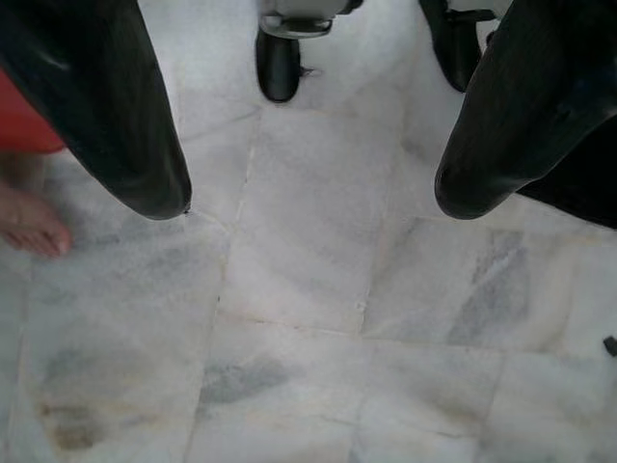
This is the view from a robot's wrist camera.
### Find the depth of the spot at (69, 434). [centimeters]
69.7

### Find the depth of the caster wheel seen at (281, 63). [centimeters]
59.6

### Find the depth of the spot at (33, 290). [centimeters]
64.9

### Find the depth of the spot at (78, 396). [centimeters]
68.7

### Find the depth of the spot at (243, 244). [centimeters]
67.3

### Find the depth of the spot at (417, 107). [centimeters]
65.7

